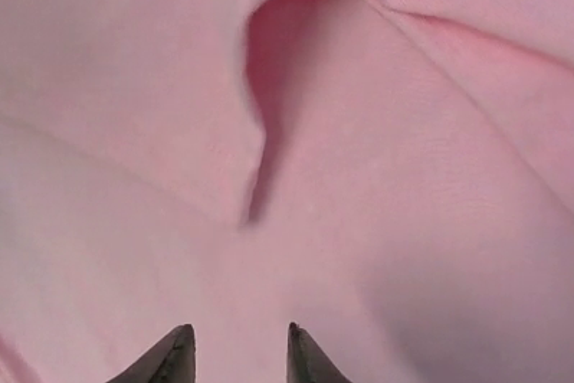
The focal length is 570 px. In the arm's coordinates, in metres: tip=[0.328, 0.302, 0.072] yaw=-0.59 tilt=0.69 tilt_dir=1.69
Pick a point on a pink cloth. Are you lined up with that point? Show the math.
Pink cloth: pixel (417, 143)
Spot straight below the gripper: (320, 271)
Gap right in the picture ≈ 0.028 m
Gap up in the picture ≈ 0.046 m
Picture right, in the arm's axes = (cos(yaw), sin(yaw)) = (cos(-0.59), sin(-0.59)) = (0.831, -0.556)
Picture up, in the arm's axes = (-sin(yaw), cos(yaw)) = (0.556, 0.831)
Move = gap right * picture right + gap up * picture up = 0.028 * (0.831, -0.556) + 0.046 * (0.556, 0.831) = (0.049, 0.023) m
New position = tip + move = (0.328, 0.302) + (0.049, 0.023) = (0.377, 0.325) m
Distance to move = sqrt(0.049^2 + 0.023^2) = 0.054 m
Lined up (within 0.02 m)? 0.054 >= 0.02, so no
